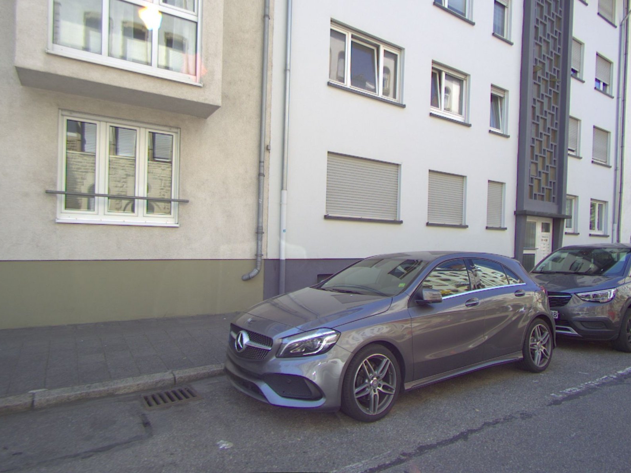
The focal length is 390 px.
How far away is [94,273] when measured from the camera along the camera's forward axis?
240 inches

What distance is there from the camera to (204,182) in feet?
23.0

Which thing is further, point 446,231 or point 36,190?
point 446,231

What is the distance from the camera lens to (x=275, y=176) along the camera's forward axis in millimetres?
7821

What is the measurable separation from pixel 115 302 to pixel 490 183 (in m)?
11.0

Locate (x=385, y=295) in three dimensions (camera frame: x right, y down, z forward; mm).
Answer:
(638, 522, 3604)

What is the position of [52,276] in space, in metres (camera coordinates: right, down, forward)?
(-4.07, 0.60, 5.77)

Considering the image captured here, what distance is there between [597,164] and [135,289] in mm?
18170

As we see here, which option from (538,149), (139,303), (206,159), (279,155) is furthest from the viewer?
(538,149)

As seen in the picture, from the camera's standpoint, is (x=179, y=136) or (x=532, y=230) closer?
(x=179, y=136)

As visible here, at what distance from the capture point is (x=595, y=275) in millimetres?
6237

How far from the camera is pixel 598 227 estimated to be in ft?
56.4

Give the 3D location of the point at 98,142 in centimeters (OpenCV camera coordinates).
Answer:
(-352, -148, 613)

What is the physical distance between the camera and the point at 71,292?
593 cm

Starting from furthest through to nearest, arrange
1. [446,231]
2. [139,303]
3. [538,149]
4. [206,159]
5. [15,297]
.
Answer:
[538,149] → [446,231] → [206,159] → [139,303] → [15,297]

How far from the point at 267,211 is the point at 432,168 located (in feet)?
17.3

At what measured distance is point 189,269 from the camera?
6904mm

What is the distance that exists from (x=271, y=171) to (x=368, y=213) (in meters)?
2.82

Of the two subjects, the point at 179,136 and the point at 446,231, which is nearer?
the point at 179,136

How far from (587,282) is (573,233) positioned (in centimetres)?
1123

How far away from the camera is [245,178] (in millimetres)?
7486

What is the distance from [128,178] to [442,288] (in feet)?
17.2

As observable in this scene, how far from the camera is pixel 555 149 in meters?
14.3
